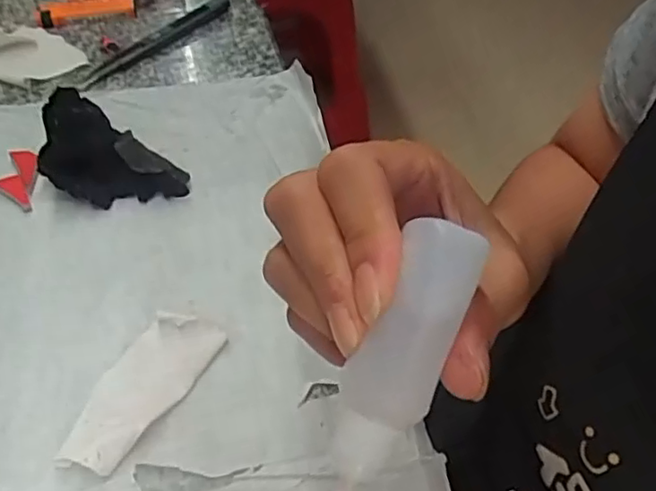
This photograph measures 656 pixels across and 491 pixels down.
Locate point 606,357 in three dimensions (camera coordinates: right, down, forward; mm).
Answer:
(102, 41, 233)

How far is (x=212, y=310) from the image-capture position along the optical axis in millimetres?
322

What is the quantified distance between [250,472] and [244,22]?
0.386m

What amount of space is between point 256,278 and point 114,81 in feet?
0.712

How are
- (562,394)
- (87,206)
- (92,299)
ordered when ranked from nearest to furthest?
(562,394) < (92,299) < (87,206)

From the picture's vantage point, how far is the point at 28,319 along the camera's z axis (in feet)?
1.050

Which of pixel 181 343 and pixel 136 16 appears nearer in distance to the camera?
pixel 181 343

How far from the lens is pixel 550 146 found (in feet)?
1.250

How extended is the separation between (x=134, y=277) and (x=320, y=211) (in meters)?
0.203

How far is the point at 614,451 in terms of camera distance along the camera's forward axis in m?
0.229

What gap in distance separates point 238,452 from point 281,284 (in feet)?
0.426

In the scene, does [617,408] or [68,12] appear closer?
[617,408]

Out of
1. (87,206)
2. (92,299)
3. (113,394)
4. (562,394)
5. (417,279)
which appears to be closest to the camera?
(417,279)

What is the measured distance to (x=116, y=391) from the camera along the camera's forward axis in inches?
11.41

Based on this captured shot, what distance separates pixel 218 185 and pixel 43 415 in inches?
6.43

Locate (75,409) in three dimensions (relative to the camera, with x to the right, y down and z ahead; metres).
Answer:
(-0.114, 0.074, 0.286)

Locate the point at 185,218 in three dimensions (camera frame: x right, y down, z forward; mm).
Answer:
(-83, -16, 370)

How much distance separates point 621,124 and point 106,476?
286 mm

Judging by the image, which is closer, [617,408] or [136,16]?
[617,408]

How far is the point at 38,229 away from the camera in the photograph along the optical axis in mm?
360

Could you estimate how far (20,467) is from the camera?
0.886 ft

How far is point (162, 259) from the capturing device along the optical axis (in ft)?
1.132

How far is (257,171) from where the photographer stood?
15.45 inches
